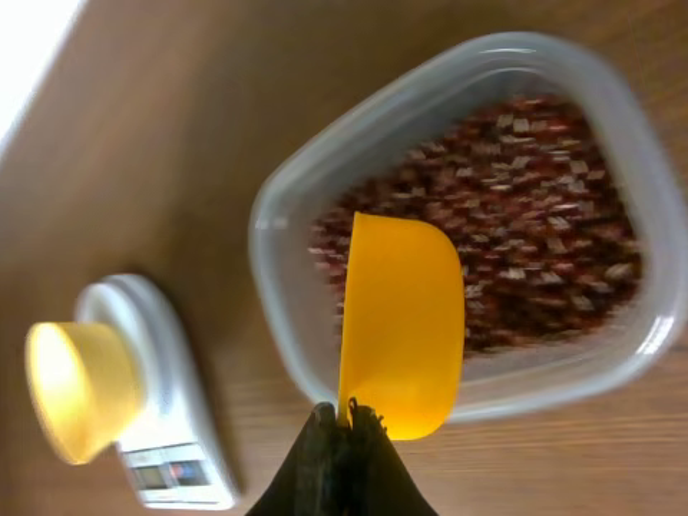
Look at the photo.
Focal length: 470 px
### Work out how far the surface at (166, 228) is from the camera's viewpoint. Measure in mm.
Around 405 mm.

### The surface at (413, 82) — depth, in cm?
It's 15.7 cm away.

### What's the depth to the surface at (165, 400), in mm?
Estimated at 386 mm.

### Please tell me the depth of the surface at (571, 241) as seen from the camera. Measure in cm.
Estimated at 16.2 cm.

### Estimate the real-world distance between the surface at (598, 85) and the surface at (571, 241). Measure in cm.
Around 5.8 cm.

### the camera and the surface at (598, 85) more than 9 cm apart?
yep

